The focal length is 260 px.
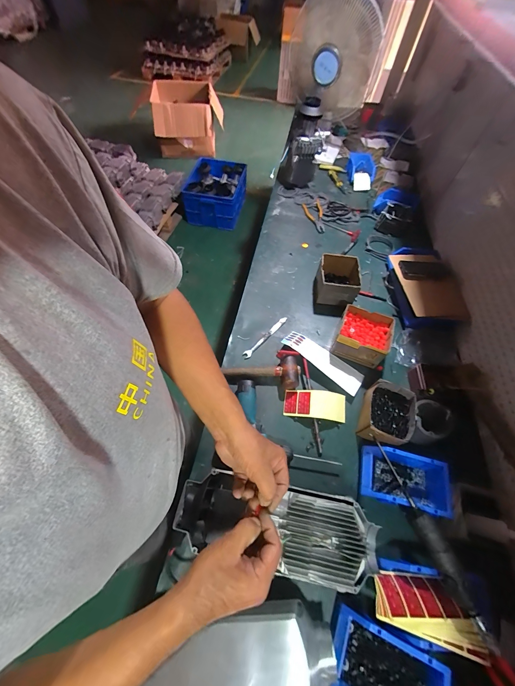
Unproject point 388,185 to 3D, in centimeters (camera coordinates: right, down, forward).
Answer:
(60.2, -72.4, 121.7)

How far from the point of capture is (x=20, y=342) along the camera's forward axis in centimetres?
14.9

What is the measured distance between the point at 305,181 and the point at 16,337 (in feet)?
4.620

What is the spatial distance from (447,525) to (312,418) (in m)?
0.350

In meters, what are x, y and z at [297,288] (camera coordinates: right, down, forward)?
(0.150, -0.204, 0.987)

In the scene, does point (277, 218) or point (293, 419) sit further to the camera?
point (277, 218)

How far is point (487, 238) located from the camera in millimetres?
1136

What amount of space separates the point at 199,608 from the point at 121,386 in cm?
25.2

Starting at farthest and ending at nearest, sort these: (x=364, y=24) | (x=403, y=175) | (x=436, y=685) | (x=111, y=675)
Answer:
(x=403, y=175) → (x=364, y=24) → (x=436, y=685) → (x=111, y=675)

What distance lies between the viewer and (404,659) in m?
0.496

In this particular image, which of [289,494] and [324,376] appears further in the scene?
[324,376]

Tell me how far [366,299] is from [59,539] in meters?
1.006

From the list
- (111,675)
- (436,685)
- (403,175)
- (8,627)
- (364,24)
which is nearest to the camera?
(8,627)

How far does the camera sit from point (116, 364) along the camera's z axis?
215 mm

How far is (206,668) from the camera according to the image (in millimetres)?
435

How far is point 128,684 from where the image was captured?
0.239 m

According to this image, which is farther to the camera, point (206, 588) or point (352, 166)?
point (352, 166)

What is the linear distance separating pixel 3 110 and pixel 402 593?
0.823 m

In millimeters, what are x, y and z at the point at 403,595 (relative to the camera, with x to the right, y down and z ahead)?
(280, 484, 507)

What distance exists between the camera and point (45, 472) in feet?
0.507

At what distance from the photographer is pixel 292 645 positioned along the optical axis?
1.465 ft

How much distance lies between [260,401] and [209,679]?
0.511 meters

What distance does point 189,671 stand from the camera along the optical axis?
434 mm
